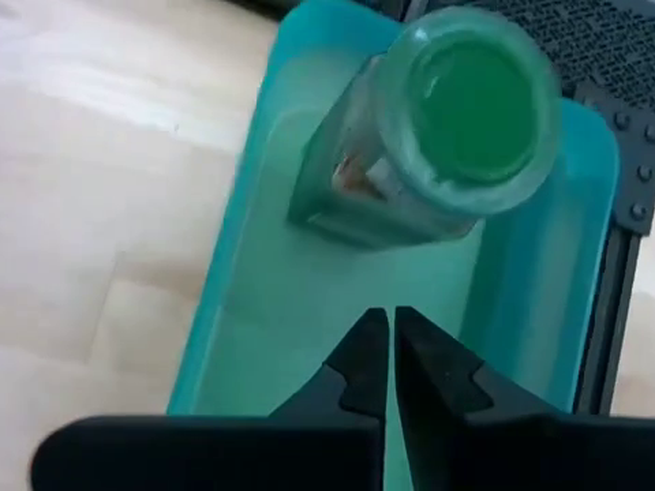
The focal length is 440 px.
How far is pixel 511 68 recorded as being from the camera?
0.092m

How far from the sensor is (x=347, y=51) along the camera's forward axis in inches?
5.42

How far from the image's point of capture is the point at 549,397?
15.5 centimetres

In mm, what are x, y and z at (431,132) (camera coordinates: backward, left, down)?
(-88, -21, -23)

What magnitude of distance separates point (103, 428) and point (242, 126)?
0.165 meters

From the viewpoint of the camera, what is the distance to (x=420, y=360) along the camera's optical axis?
0.250 ft

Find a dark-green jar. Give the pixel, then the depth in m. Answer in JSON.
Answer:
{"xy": [461, 123], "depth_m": 0.089}

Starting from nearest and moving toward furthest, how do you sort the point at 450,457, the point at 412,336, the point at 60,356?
the point at 450,457 → the point at 412,336 → the point at 60,356

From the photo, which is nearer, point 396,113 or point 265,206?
point 396,113

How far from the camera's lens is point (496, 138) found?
0.297ft

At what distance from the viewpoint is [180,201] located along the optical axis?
0.588 feet

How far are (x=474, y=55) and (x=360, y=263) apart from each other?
0.116 m

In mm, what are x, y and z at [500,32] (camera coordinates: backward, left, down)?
(-92, -37, -46)

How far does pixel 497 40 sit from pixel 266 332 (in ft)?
0.446

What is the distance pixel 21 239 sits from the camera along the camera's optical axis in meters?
0.166

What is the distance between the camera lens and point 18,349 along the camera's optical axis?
0.537 ft

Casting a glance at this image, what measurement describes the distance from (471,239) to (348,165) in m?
0.123

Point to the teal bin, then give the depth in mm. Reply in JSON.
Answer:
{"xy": [249, 285], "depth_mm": 182}

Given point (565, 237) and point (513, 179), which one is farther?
point (565, 237)
